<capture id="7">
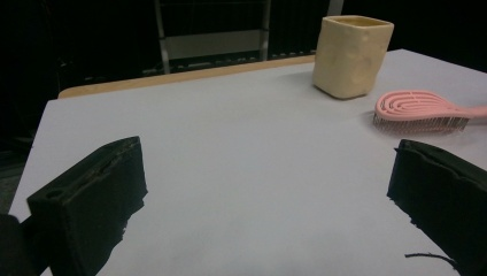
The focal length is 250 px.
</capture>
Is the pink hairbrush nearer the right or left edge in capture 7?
Right
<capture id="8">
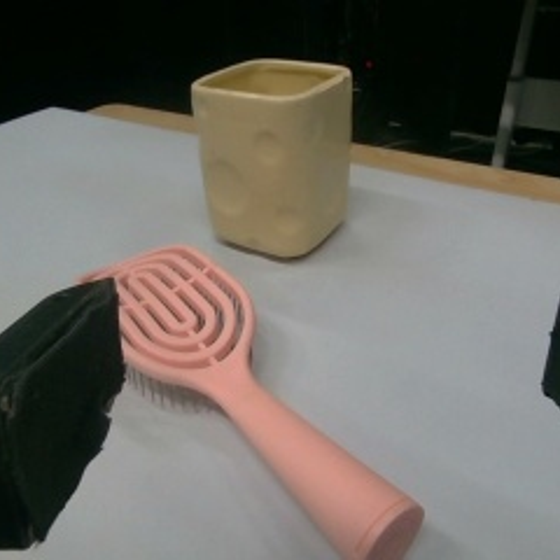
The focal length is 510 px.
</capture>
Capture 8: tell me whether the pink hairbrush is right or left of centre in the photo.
Left
